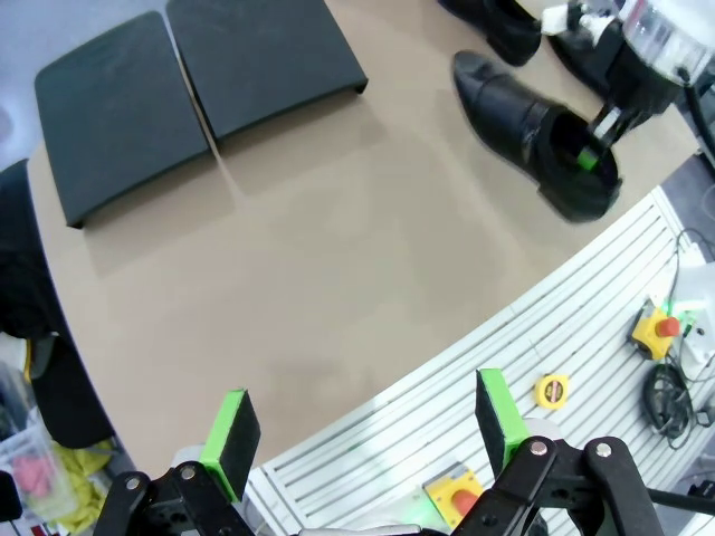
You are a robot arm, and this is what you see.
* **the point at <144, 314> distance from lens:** 46.6 cm.
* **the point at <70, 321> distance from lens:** 45.1 cm.
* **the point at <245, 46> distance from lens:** 46.2 cm.
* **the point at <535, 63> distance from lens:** 62.2 cm.
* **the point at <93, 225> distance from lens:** 48.0 cm.
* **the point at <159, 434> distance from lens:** 43.8 cm.
